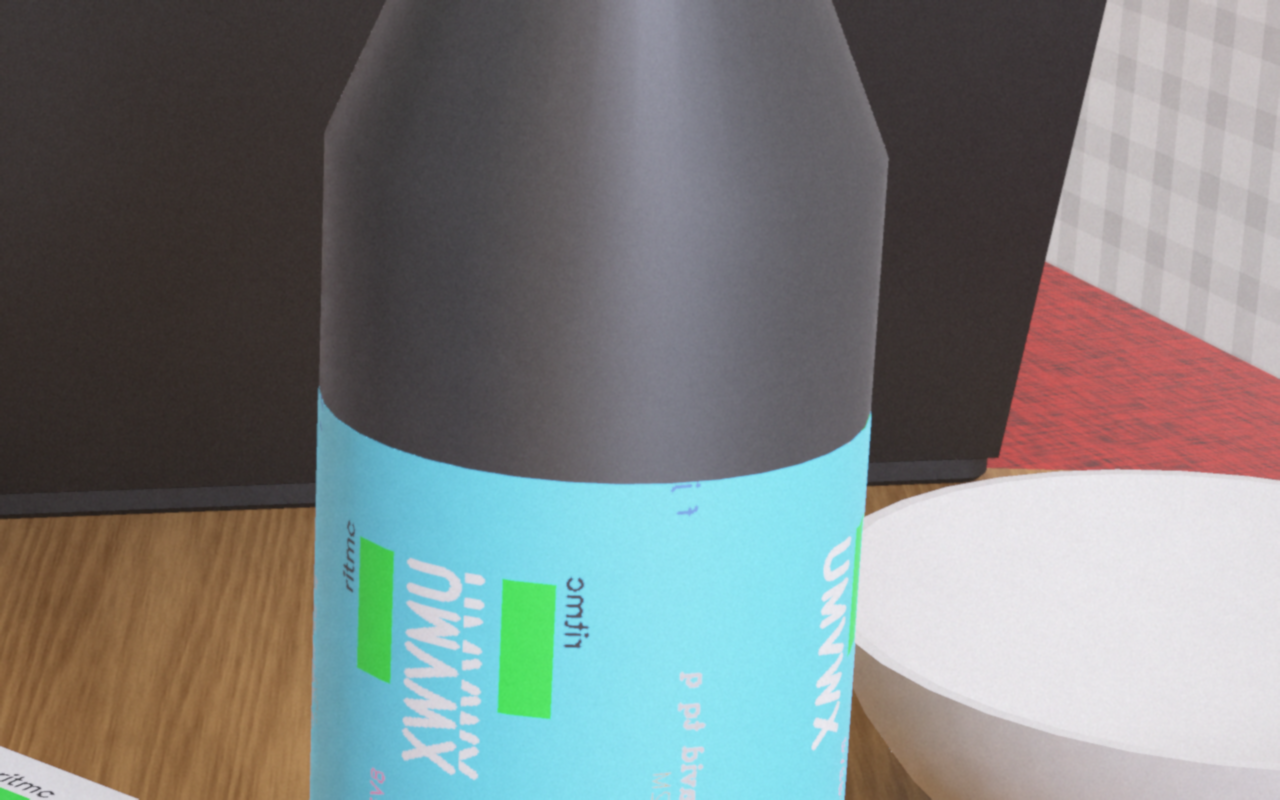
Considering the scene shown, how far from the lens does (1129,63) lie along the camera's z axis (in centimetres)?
132.2

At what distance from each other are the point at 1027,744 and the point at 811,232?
206 millimetres

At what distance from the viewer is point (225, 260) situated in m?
0.841

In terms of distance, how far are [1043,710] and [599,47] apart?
33.8 centimetres

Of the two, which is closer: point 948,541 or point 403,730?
point 403,730

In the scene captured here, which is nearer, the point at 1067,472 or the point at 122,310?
the point at 1067,472

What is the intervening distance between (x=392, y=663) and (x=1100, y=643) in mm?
321

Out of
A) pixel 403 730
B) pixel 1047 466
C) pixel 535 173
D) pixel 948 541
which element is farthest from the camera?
pixel 1047 466

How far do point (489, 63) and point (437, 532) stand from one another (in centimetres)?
6.2

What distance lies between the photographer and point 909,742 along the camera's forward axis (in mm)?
675

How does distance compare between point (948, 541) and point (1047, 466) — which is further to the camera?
point (1047, 466)

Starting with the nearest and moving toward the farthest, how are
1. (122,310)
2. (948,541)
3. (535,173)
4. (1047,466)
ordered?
(535,173) < (948,541) < (122,310) < (1047,466)

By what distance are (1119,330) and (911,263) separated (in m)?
0.212

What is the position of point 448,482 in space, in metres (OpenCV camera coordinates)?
(-0.025, 0.011, 0.467)

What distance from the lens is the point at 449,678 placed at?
47.4cm

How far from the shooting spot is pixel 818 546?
48.1 cm

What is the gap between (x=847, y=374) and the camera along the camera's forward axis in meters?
0.478

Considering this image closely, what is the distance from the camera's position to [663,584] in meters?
0.467

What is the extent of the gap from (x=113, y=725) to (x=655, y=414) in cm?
32.5

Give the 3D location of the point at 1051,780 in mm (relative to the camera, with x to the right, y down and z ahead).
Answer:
(74, 68, 647)

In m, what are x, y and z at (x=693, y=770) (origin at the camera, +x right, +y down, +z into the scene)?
(0.007, 0.049, 0.477)

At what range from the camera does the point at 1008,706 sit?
2.478ft

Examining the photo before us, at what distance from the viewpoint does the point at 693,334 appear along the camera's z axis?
45.8cm
